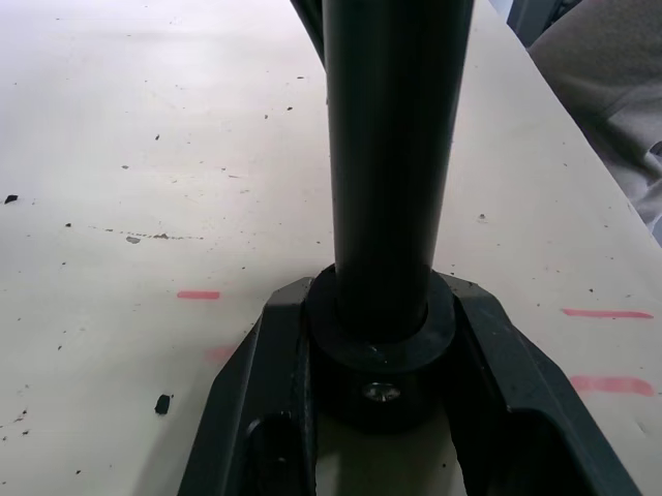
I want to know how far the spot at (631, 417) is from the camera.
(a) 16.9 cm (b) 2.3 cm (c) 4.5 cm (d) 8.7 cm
d
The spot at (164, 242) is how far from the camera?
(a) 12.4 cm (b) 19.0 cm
a
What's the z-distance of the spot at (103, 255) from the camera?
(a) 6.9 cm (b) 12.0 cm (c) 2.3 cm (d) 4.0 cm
b
